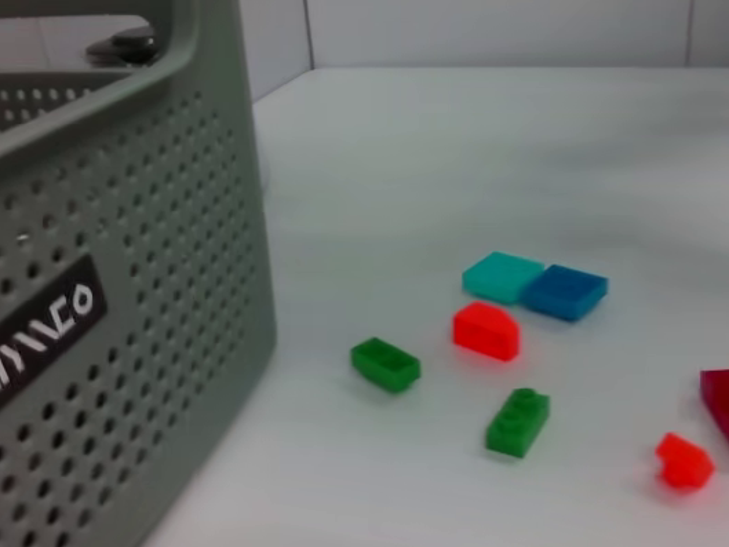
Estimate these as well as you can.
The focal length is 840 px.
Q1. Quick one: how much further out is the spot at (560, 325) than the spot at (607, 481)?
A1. About 9.9 centimeters.

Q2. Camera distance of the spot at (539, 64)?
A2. About 86.9 centimeters.

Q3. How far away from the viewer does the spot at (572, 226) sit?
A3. About 51.1 centimeters.

